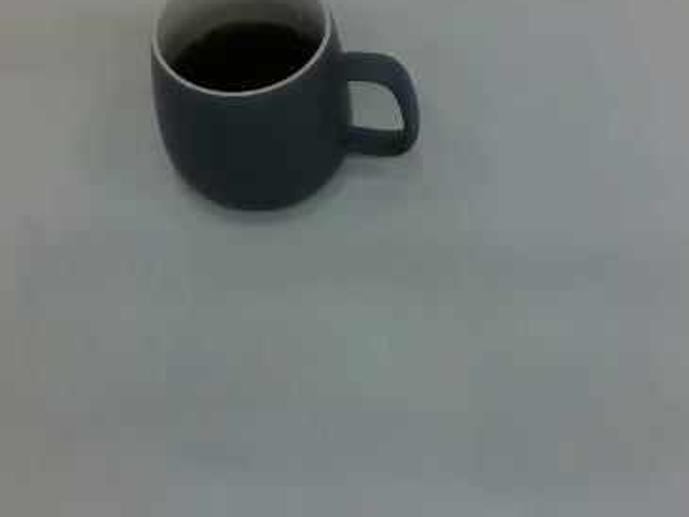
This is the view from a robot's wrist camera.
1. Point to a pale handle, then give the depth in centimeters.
I can't find the pale handle in this picture.
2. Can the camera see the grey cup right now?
yes
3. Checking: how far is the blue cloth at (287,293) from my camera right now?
I don't see any blue cloth in this image.
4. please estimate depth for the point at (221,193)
50.5 cm
